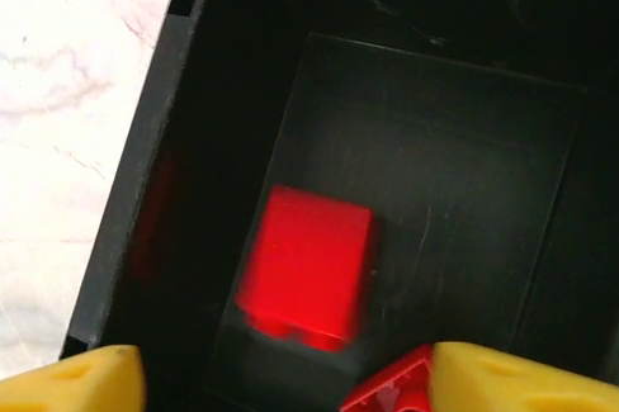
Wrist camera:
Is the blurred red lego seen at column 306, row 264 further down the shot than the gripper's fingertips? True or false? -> False.
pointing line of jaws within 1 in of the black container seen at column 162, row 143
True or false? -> False.
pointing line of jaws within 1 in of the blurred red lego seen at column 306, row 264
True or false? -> True.
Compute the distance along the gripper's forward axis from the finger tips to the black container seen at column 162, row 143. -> About 4.5 cm, forward only.
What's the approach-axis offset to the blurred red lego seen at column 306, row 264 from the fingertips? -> The blurred red lego seen at column 306, row 264: 4.9 cm.
